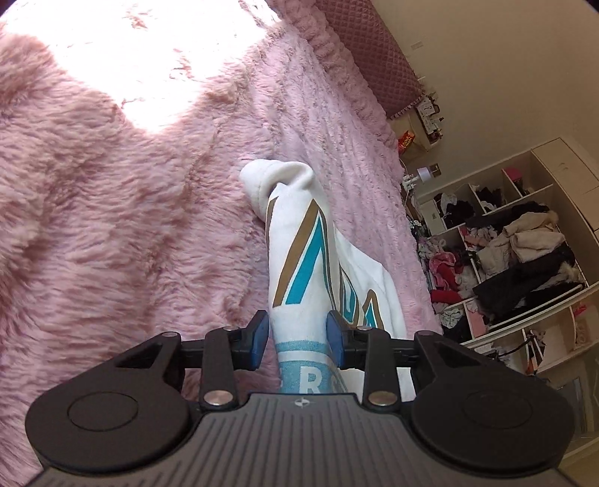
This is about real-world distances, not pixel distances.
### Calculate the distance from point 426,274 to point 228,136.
251 cm

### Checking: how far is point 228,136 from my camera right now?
22 cm

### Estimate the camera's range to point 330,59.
123 cm

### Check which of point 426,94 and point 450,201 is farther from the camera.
point 450,201

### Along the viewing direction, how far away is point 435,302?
220 cm

